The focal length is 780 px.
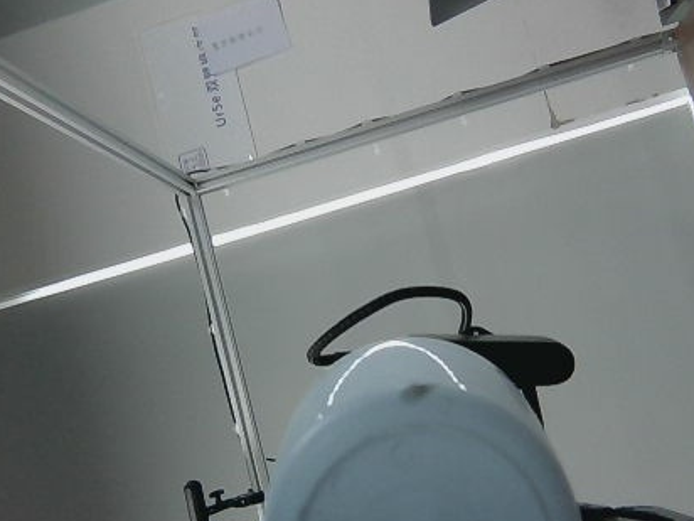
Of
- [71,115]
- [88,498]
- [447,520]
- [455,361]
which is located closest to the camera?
[447,520]

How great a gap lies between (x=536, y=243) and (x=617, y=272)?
241 mm

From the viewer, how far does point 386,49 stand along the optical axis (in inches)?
98.80

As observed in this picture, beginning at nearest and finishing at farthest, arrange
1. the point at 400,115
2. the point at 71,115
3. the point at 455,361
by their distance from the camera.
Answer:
the point at 455,361 → the point at 71,115 → the point at 400,115

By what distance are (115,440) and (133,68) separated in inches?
48.88

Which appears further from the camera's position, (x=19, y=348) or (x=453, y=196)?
(x=19, y=348)

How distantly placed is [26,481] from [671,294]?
6.918 ft

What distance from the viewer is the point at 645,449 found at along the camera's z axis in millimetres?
2159

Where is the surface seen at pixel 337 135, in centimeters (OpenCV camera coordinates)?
(-1.6, -22.0, 141.0)

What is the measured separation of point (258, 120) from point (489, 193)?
0.793m

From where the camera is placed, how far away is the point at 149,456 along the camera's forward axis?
97.67 inches

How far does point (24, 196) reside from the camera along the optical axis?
2.682m

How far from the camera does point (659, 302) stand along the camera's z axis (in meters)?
2.192

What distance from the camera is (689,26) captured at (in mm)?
1283

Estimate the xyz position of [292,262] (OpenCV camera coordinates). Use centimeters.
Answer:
(-17.0, 0.6, 244.1)

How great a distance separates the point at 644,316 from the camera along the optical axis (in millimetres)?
2197

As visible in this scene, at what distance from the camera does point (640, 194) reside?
2232mm

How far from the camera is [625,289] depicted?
2214 millimetres

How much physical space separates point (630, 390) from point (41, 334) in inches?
73.81

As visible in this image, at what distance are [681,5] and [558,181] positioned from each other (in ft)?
3.368

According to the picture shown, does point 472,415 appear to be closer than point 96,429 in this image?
Yes

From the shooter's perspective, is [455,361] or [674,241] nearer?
[455,361]

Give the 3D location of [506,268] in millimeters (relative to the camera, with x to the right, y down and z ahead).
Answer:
(467, 25, 2294)
